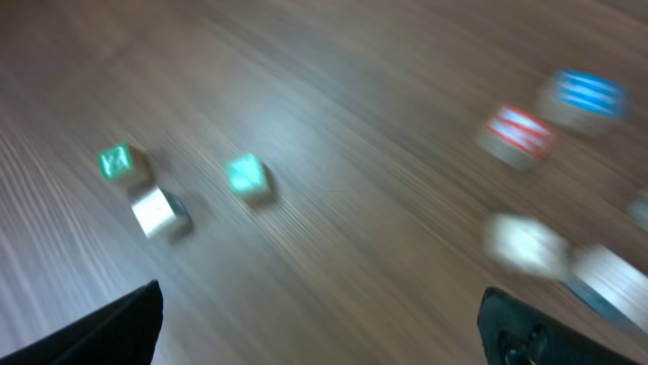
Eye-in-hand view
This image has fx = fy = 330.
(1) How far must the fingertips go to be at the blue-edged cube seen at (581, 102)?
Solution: 11.1 inches
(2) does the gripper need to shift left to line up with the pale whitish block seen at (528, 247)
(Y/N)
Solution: N
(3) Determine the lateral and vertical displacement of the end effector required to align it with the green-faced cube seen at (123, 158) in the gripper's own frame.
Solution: left: 7.3 inches, down: 1.4 inches
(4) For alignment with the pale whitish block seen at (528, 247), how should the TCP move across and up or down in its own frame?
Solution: right: 5.9 inches, down: 2.8 inches
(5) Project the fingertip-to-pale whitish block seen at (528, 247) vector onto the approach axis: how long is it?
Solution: 4.9 inches
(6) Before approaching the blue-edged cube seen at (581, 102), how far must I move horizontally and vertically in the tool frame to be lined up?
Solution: right: 8.1 inches, up: 0.8 inches
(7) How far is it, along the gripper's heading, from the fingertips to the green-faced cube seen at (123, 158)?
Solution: 8.3 inches
